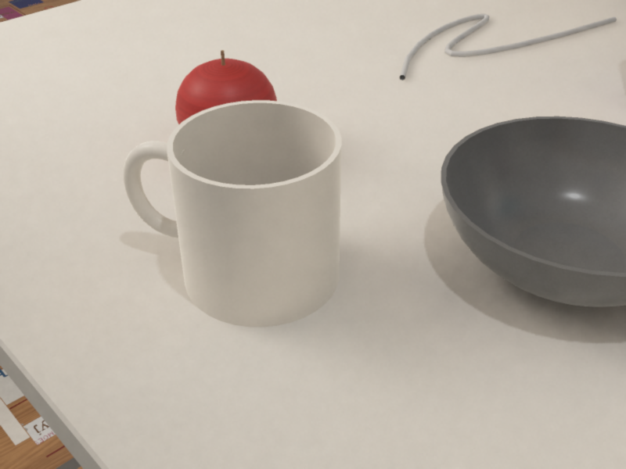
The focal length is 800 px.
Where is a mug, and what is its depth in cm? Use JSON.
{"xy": [250, 228], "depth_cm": 39.5}
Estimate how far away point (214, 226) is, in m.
0.399
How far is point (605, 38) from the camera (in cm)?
74.5
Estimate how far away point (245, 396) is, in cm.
39.5
